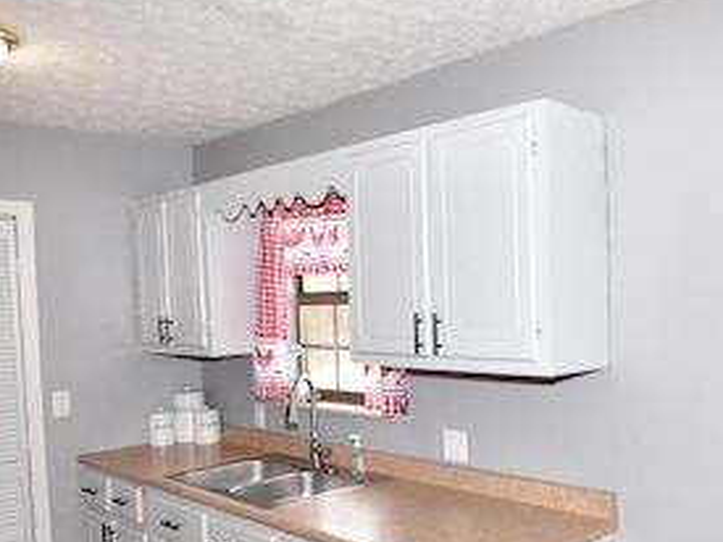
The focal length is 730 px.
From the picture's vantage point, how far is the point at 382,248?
255 centimetres

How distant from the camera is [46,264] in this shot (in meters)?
3.74

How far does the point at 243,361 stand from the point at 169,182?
3.45 feet

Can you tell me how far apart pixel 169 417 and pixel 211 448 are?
0.29m

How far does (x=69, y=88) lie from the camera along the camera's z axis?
3102mm

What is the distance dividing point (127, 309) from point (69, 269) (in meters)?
0.32

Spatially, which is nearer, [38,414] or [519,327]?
[519,327]

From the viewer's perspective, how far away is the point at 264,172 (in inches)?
124

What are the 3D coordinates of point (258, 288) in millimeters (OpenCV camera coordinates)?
(-445, 95, 3592)

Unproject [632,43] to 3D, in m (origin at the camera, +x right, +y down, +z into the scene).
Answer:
(0.81, -0.67, 2.12)

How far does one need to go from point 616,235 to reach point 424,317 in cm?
67

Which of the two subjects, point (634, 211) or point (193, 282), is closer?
point (634, 211)

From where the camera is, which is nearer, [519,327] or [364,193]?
[519,327]

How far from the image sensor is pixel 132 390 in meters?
3.94

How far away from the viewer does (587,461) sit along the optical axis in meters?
2.20

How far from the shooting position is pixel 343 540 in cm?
214

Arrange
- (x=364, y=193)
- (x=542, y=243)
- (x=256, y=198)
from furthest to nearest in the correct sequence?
(x=256, y=198) → (x=364, y=193) → (x=542, y=243)

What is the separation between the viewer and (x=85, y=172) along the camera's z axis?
388 centimetres

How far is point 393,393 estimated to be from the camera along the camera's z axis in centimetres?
289

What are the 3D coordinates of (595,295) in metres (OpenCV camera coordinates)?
(0.72, 0.08, 2.13)

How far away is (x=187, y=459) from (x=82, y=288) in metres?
0.99

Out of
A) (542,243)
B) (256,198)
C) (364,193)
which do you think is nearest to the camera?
(542,243)

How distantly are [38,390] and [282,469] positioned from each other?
119 centimetres
